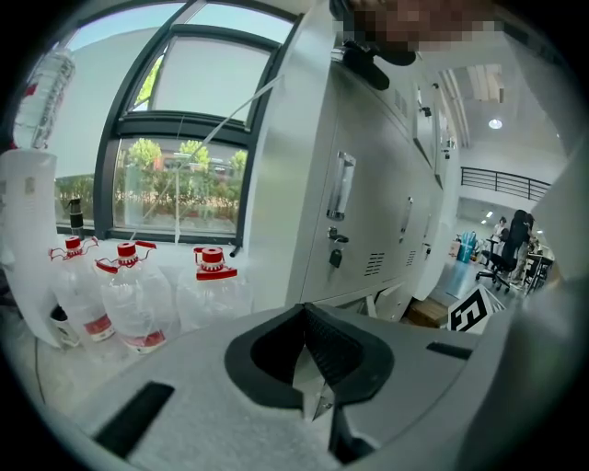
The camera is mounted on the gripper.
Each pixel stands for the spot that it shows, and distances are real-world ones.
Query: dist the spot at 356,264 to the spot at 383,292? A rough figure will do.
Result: 0.22 meters
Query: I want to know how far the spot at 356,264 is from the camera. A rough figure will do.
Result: 0.29 meters
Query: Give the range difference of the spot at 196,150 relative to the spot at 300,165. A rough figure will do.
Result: 0.20 meters
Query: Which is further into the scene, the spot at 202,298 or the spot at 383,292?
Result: the spot at 383,292
